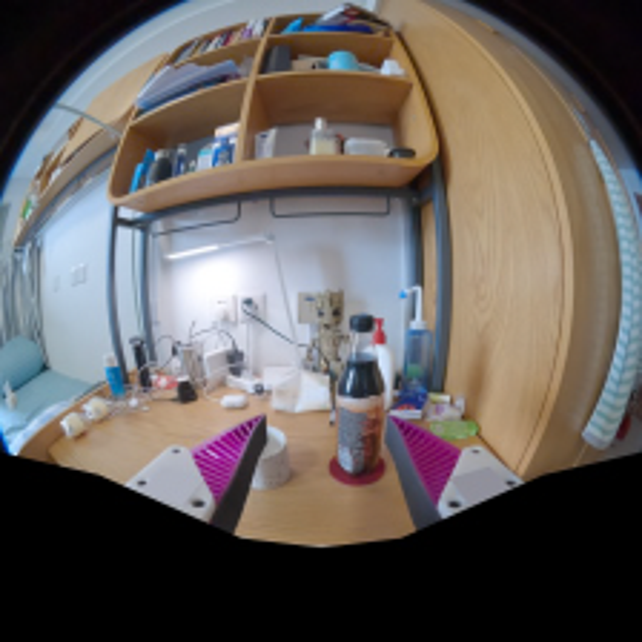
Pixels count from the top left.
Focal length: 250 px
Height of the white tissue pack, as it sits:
2.7 in.
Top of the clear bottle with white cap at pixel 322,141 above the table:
24.9 in.
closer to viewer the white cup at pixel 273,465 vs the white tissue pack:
The white cup.
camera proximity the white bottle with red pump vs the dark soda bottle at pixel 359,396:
The dark soda bottle.
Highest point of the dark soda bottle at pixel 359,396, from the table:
9.0 in.
